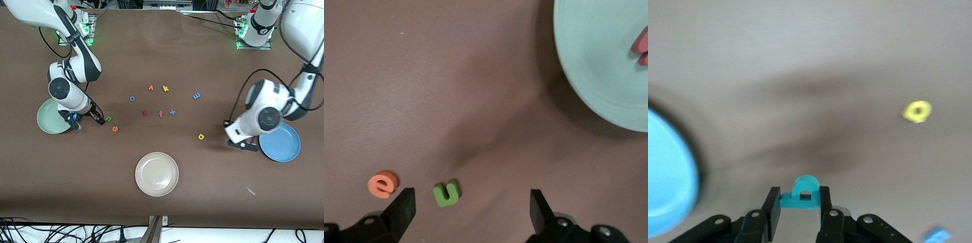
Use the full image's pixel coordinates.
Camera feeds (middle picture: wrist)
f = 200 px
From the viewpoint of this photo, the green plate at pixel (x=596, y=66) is 18 centimetres away.
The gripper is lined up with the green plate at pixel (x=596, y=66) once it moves 11 centimetres to the right and 11 centimetres up.
